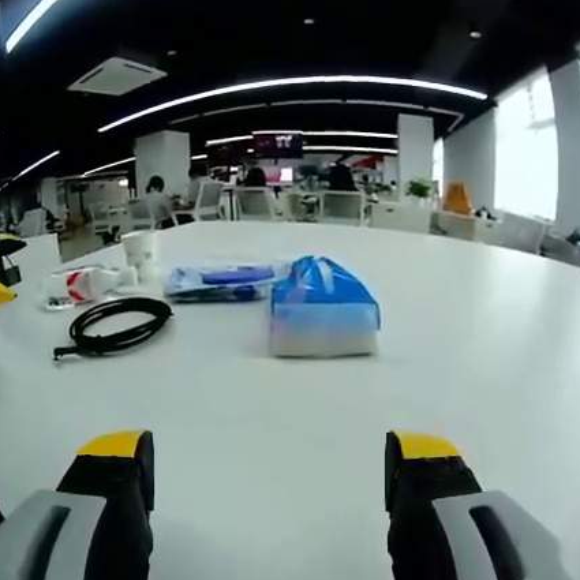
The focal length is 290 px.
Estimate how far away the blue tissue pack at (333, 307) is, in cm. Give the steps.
True span ≈ 10.0 cm
Edges: (272, 307), (378, 307)
Span in the image = 378 − 272 = 106 px
Distance from the camera = focal length × true span / span in the image = 290 × 10.0 / 106 = 27.4 cm
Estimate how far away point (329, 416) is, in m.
0.196
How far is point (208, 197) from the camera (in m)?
3.055
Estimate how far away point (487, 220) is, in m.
2.514
